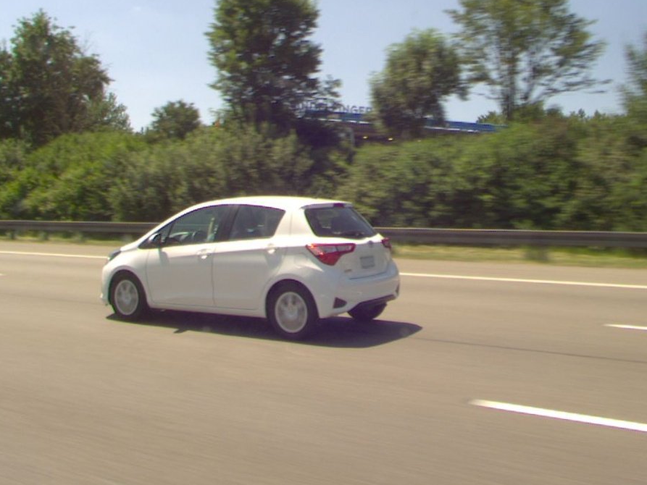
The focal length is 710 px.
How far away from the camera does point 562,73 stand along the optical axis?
25599 millimetres

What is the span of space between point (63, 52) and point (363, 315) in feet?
133

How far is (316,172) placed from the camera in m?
28.0

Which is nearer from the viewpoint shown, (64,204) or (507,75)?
(507,75)

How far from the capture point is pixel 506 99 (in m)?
26.0

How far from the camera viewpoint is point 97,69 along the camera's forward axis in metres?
45.2

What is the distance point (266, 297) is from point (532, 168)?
16.4 metres

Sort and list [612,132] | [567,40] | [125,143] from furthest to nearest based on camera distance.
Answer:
[125,143] → [567,40] → [612,132]

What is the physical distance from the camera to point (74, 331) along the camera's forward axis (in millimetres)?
8190

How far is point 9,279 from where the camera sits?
13.5 meters

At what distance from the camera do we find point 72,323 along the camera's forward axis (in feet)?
28.6

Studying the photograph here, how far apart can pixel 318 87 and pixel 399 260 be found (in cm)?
2521

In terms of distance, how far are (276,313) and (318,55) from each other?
23.8m

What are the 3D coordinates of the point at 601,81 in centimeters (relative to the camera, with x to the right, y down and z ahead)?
(981, -545, 2444)

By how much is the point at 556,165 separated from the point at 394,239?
644 inches

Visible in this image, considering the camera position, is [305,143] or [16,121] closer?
[305,143]

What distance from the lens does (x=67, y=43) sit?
1780 inches

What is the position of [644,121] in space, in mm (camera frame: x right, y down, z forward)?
(9590, -3451, 20764)

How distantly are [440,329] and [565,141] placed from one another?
51.6 feet

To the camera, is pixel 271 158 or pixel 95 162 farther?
pixel 95 162

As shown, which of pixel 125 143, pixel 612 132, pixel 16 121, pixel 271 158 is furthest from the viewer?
pixel 16 121

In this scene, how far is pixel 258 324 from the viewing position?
27.8ft

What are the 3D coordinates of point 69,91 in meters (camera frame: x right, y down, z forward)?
(-13.80, -7.93, 38.74)
